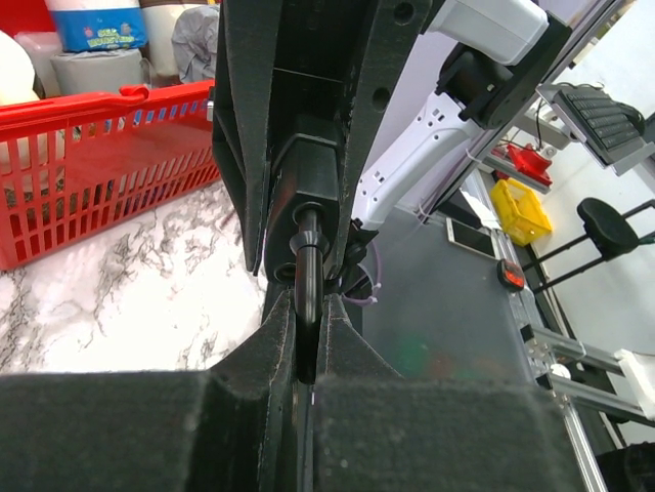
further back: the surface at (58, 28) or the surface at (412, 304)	surface at (412, 304)
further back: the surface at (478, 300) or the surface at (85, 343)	surface at (478, 300)
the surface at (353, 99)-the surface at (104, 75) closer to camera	surface at (353, 99)
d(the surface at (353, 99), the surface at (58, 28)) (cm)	51.7
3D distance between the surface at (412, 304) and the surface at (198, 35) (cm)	53.6
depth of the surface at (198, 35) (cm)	48.6
